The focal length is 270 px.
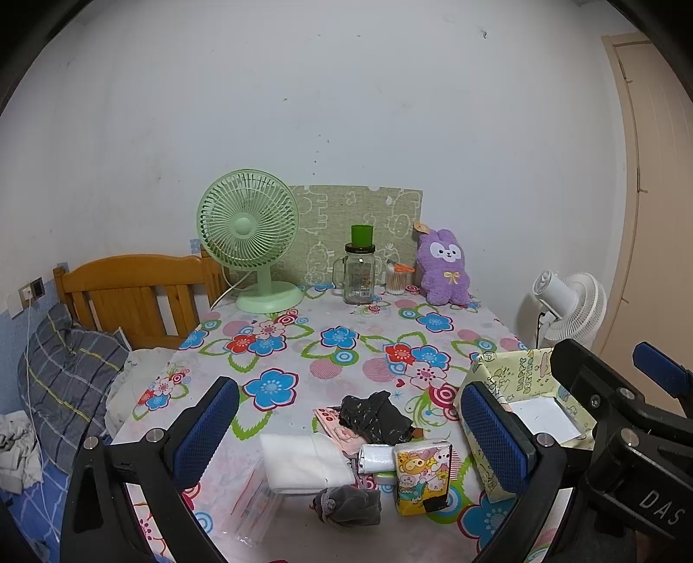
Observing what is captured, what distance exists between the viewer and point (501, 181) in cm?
67.2

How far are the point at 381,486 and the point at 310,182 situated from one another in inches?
26.97

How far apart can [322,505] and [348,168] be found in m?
0.712

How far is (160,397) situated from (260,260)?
13.17 inches

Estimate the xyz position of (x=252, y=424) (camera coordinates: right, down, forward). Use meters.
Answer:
(-0.126, 0.158, 0.306)

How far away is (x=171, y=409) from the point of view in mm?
307

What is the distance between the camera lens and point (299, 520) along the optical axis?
192 millimetres

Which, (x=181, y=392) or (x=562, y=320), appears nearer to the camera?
(x=181, y=392)

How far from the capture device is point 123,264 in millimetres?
658

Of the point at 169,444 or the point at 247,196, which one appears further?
the point at 247,196

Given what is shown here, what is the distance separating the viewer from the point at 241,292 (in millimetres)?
654

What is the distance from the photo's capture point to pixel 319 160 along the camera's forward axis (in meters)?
0.637

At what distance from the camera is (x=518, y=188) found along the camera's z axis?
681 mm

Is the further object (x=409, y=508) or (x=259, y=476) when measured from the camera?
(x=259, y=476)

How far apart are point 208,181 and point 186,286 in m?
0.327

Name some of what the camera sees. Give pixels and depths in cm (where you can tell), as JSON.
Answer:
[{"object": "folded white cloth", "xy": [303, 464], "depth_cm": 22.0}, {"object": "cartoon tissue pack", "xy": [423, 479], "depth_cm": 19.7}, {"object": "green fan", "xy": [249, 236], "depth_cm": 48.4}, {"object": "purple plush rabbit", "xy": [446, 269], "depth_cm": 64.7}, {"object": "glass jar", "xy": [358, 277]}, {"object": "wooden bed", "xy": [130, 295], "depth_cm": 70.2}]

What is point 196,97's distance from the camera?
51.0 cm

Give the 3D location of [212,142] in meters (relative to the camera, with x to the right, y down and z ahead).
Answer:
(-0.388, -0.455, 0.582)
